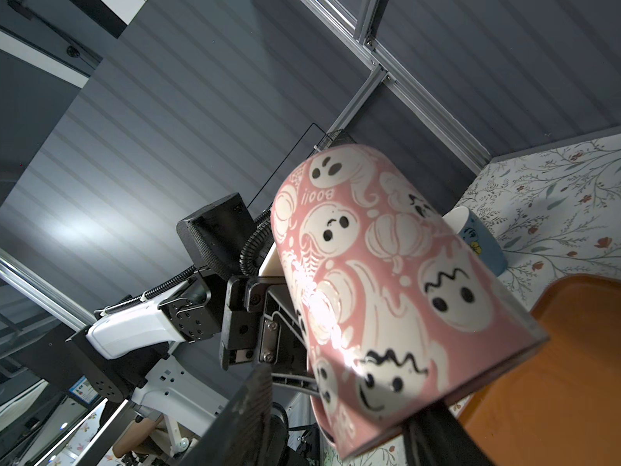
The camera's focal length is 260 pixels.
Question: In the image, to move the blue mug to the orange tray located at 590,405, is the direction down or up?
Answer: Down.

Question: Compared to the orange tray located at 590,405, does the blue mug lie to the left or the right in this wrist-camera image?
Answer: Left.

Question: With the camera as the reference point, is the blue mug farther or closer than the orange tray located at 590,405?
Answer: Farther.

